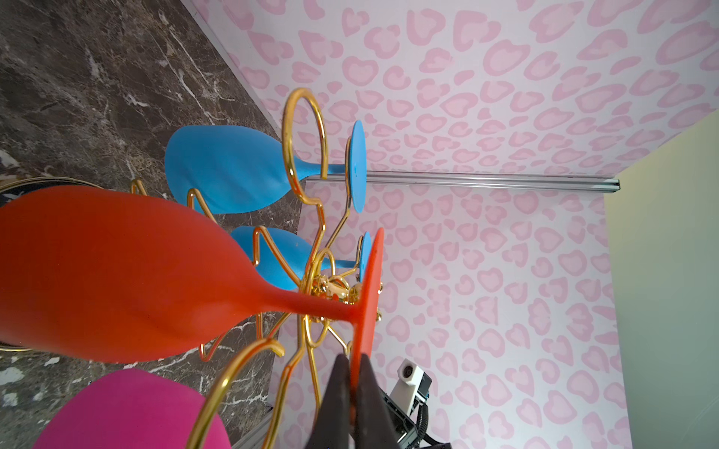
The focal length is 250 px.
the depth at the point at (85, 397)?
A: 9.2 centimeters
B: 16.8 centimeters
=> B
the depth at the point at (94, 425)?
A: 5.6 centimeters
B: 15.4 centimeters
C: 9.3 centimeters
D: 3.4 centimeters
=> B
the depth at the point at (428, 125)?
A: 137.6 centimeters
B: 63.7 centimeters
=> B
the depth at the point at (237, 42)?
A: 47.6 centimeters
B: 209.6 centimeters
C: 99.8 centimeters
D: 22.7 centimeters
=> A
the depth at the point at (413, 434)?
A: 124.0 centimeters
B: 64.5 centimeters
C: 33.6 centimeters
D: 238.1 centimeters
=> C
the depth at the point at (360, 59)?
A: 271.0 centimeters
B: 48.6 centimeters
C: 152.8 centimeters
D: 86.2 centimeters
=> B
